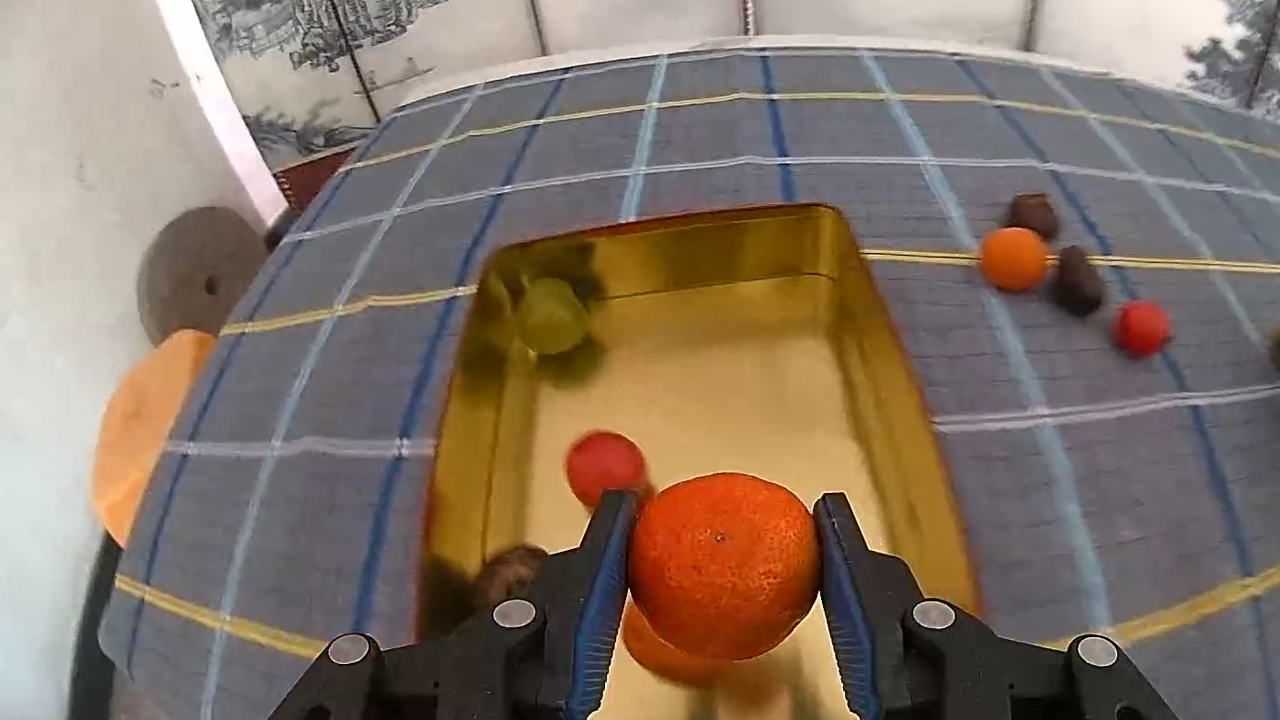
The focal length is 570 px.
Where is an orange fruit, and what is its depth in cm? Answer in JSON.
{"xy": [725, 551], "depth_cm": 9.8}
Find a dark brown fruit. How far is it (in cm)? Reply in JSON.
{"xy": [1078, 290], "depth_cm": 26.0}
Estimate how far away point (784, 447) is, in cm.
23.9
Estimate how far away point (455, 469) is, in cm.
20.0
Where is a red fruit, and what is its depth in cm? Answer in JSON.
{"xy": [1144, 327], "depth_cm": 23.5}
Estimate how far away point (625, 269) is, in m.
0.287
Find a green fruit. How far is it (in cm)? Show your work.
Position in the image: (552, 319)
Opposite edges: (528, 285), (569, 349)
Size in the image = √((569 - 528)² + (349 - 285)²) = 76 px
Actual size ≈ 3.7 cm
Depth = focal length × actual size / size in the image = 570 × 3.7 / 76 = 27.8 cm
